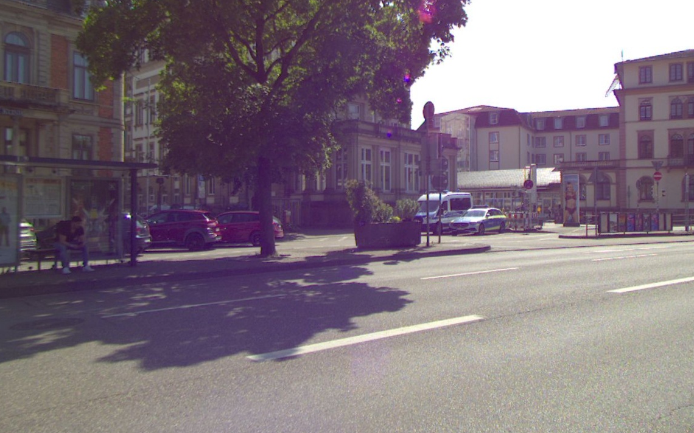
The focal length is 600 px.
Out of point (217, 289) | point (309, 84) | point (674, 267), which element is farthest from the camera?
point (309, 84)

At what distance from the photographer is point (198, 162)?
14.8 metres

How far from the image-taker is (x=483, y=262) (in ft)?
47.6

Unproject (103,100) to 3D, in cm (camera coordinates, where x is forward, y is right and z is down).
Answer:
(3280, -1310, -603)

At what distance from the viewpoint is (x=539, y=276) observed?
11613mm

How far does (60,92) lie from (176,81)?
12498mm

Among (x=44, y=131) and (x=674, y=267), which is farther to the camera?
(x=44, y=131)

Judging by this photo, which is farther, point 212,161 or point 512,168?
point 512,168

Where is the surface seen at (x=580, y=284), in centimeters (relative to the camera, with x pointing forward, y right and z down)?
(1037, 404, 112)

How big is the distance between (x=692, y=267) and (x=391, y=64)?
26.3ft

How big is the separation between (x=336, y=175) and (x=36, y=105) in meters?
25.2

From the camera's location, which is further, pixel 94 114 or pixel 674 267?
pixel 94 114

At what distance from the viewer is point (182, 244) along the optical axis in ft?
75.2

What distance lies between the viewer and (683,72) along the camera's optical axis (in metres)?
58.9

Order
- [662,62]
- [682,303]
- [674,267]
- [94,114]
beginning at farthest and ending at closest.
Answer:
[662,62] > [94,114] > [674,267] > [682,303]

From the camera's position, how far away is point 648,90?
59.9m

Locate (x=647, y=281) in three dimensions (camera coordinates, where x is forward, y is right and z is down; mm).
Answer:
(10529, 5301, 1099)

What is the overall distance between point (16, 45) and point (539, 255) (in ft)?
85.8

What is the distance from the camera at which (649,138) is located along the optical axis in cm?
6015

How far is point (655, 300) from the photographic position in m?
8.55

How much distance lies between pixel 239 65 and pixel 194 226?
9.05m

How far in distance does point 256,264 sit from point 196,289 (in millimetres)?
3385

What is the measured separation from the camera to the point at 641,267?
13.0 meters
